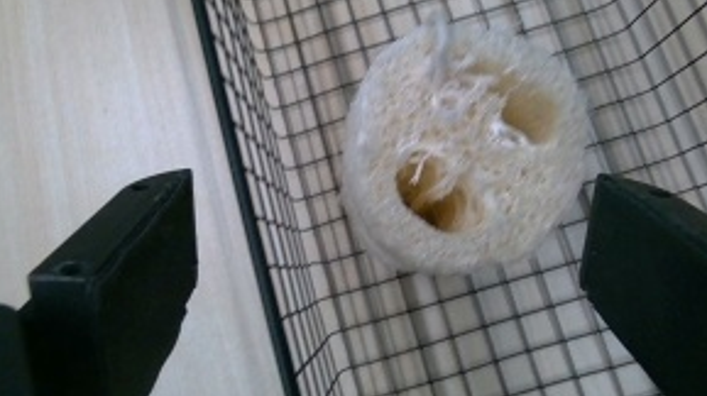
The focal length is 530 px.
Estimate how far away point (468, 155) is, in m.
0.129
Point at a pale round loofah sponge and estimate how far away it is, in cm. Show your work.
Location: (466, 143)
Edge pixels: (454, 272), (476, 28)
Size in the image = √((476 − 454)² + (272 − 28)²) = 245 px
Actual size ≈ 5.9 cm
Depth = focal length × actual size ÷ size in the image = 530 × 5.9 ÷ 245 = 12.8 cm
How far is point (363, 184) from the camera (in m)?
0.127
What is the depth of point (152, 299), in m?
0.079
